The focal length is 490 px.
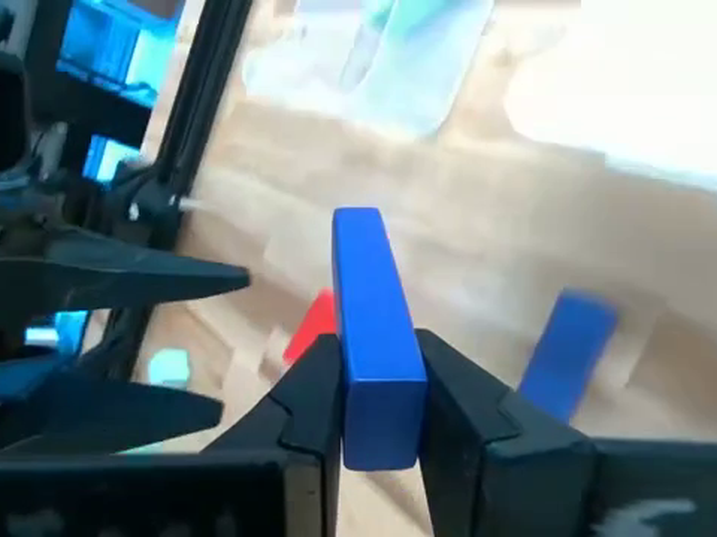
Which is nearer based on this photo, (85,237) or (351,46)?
(85,237)

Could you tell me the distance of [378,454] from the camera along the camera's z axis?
87 millimetres

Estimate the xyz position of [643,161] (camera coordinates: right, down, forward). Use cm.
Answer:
(13.5, -5.1, 23.9)

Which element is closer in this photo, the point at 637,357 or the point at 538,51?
the point at 637,357

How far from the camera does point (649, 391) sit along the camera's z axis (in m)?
0.222

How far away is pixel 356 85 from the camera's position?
382 mm

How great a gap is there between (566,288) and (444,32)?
19.5 centimetres

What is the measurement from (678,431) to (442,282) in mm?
137

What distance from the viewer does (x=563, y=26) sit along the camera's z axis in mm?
275

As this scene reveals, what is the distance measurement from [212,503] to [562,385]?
0.228 metres

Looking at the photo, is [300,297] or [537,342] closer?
[537,342]

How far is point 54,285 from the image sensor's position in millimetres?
142

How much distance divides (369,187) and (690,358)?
0.218 metres

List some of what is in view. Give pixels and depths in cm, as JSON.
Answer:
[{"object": "short purple bar block", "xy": [374, 331], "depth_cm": 9.3}]

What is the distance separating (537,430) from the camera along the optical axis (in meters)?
0.064

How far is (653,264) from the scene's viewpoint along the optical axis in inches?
9.02

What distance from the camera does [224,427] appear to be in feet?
1.401

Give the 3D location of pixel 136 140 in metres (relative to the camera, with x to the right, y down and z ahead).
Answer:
(-0.408, -0.235, 0.858)
